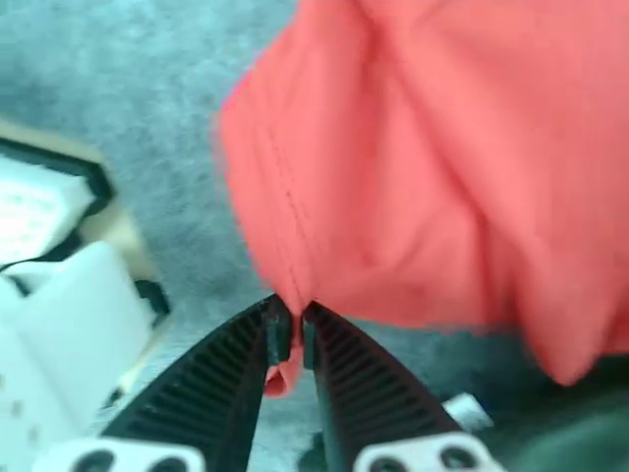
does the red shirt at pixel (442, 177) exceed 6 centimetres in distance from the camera Yep.
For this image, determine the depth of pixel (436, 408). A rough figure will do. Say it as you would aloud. Nine centimetres.
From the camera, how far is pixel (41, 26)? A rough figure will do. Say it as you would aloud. Fourteen centimetres.
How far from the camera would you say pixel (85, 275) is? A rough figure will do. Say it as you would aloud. Fifteen centimetres.
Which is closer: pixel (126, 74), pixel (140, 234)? Pixel (126, 74).
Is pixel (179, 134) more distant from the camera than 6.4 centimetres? Yep.
